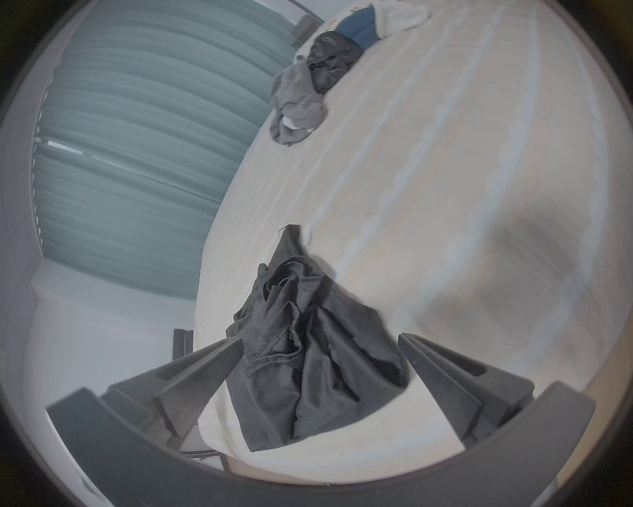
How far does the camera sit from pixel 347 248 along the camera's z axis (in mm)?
168

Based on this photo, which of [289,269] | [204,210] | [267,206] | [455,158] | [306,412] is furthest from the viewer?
[204,210]

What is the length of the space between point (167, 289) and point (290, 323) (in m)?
2.613

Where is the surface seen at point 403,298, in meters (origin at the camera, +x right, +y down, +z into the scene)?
(0.064, 0.032, 0.115)

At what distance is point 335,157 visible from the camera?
0.727 feet

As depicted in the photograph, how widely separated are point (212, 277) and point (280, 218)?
1.770ft

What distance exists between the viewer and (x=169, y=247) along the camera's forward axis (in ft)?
4.967

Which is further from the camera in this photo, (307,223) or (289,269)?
(307,223)

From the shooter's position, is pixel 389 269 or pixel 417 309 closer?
pixel 417 309

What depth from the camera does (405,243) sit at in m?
0.125

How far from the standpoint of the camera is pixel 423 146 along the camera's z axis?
12.6 centimetres

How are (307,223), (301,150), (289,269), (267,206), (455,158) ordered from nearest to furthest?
(455,158) < (289,269) < (307,223) < (301,150) < (267,206)

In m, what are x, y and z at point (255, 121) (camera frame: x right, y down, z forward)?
(-0.500, -1.082, 1.141)

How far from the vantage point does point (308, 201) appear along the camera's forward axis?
0.242m

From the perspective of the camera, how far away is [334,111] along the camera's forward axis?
10.33 inches

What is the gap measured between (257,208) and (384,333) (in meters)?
0.400

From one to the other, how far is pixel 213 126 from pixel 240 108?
0.840ft

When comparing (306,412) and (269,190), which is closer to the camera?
(306,412)

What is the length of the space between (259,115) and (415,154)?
1.533m

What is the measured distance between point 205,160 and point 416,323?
169.6 centimetres

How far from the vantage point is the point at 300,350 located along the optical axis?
0.493 ft

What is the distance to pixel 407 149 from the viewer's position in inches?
5.47

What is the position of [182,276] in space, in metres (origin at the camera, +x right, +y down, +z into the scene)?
(-1.707, 0.283, 1.819)
